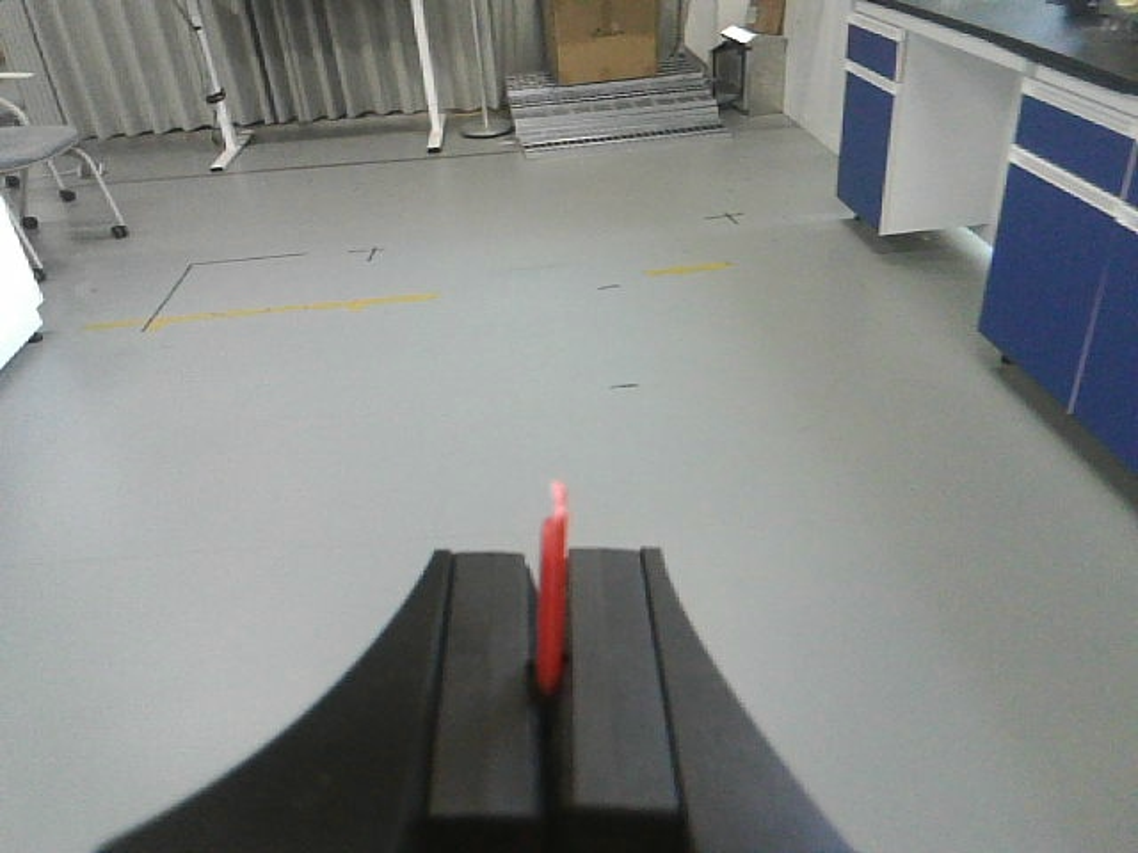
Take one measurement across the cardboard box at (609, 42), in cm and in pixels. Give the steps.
Actual span ~ 51.6 cm
Edges: (546, 42), (657, 42)
Apparent span = 657 - 546 = 111 px
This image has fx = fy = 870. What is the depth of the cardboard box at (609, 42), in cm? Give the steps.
Distance = focal length * actual span / apparent span = 870 * 51.6 / 111 = 404.4 cm
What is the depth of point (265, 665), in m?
1.463
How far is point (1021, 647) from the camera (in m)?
1.379
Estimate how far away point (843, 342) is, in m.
2.249
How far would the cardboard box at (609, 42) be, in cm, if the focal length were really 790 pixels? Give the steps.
Distance = focal length * actual span / apparent span = 790 * 51.6 / 111 = 367.2 cm
